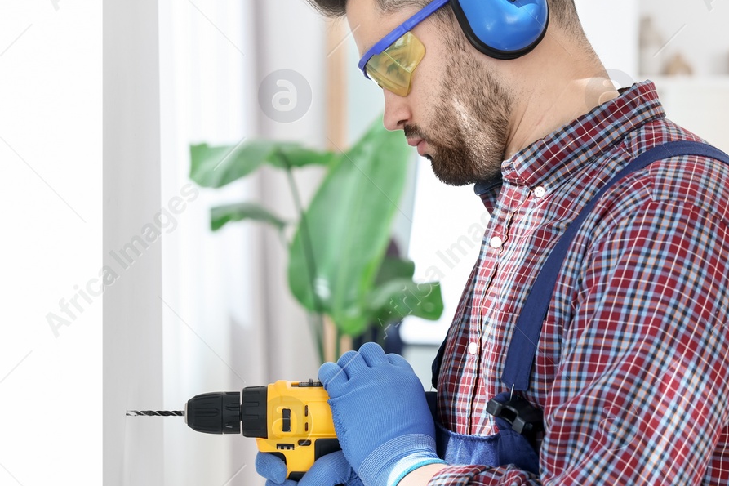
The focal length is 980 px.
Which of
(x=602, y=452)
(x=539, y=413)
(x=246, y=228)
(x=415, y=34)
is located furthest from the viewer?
(x=246, y=228)

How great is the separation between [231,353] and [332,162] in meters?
0.81

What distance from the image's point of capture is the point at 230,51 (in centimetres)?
327

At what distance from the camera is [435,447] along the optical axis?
39.8 inches

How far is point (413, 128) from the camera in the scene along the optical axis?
112cm

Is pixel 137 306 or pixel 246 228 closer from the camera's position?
pixel 137 306

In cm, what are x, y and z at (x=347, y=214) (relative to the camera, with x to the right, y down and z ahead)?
(-5, -8, 279)

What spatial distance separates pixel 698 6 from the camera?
4.37m

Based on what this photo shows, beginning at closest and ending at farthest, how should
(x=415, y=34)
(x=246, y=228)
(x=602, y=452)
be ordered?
1. (x=602, y=452)
2. (x=415, y=34)
3. (x=246, y=228)

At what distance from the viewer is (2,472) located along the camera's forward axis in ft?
3.37

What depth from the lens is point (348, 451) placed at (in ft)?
3.36

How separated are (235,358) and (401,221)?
0.90 metres

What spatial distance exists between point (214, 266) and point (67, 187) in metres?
1.98

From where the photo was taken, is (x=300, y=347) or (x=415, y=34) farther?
(x=300, y=347)

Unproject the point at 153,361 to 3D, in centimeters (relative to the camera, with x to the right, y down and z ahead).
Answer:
(-26, 15, 126)

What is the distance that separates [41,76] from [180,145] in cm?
161

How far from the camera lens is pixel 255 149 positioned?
263 cm

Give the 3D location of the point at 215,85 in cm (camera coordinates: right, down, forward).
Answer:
(-44, -47, 302)

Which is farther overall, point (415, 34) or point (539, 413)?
point (415, 34)

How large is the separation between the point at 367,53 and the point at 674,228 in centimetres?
44

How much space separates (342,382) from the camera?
107 cm

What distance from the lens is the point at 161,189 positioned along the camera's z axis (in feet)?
4.60

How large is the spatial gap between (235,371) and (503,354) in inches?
91.7
